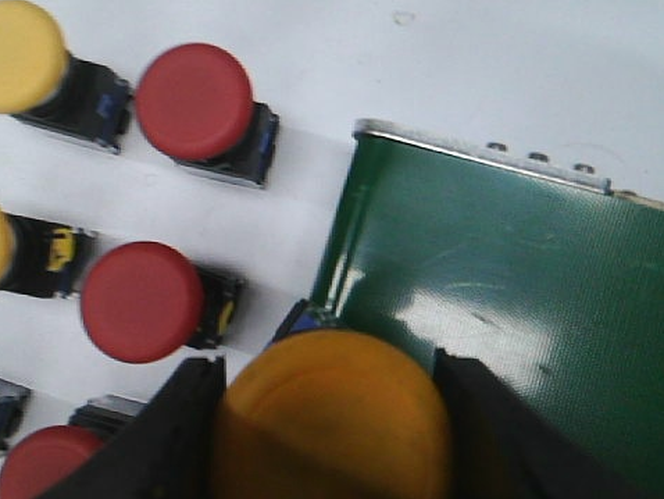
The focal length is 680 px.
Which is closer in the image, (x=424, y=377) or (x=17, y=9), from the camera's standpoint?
(x=424, y=377)

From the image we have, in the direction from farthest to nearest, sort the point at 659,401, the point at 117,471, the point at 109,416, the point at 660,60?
the point at 660,60 → the point at 109,416 → the point at 659,401 → the point at 117,471

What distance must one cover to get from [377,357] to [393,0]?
22.4 centimetres

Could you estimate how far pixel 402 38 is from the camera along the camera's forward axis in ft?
0.956

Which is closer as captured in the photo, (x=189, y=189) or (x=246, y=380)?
(x=246, y=380)

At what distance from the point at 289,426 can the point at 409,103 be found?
210 mm

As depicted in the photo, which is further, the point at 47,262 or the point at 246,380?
the point at 47,262

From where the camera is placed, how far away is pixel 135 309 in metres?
0.210

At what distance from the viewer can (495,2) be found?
0.291m

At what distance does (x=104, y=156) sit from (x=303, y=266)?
0.322ft

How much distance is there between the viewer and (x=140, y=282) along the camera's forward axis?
211mm

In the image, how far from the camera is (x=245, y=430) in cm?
10.3

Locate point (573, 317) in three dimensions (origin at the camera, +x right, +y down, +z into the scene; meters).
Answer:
(0.073, 0.021, 0.209)

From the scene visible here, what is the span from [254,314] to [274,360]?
17.8 cm

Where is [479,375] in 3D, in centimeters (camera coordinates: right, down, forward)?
(2.4, 2.1, 11.3)

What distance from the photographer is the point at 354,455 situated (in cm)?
10.2

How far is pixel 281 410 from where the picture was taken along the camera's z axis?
0.338ft

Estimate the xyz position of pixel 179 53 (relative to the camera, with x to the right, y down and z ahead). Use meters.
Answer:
(-0.049, -0.063, 0.218)

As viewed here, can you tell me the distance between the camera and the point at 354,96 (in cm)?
29.0

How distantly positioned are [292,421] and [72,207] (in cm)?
22.1

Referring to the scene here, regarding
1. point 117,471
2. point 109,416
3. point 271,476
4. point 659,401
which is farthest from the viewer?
point 109,416

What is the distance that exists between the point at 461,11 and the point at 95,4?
159 millimetres

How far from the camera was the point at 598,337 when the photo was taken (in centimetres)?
20.8
